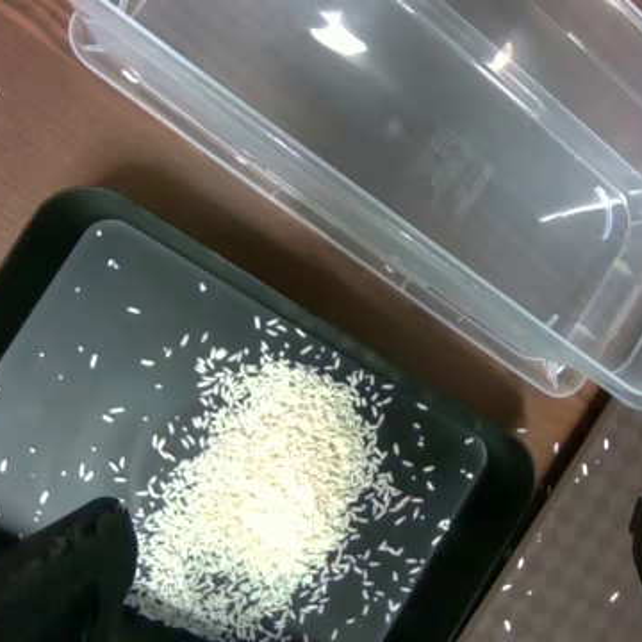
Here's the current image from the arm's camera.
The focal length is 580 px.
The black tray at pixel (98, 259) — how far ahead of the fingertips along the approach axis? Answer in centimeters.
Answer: Roughly 19.3cm ahead of the tips.
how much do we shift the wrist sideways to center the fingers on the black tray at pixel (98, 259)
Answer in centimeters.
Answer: About 13.5cm to the left, I think.
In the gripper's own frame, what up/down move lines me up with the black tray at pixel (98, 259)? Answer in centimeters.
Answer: Go 2.4cm down.
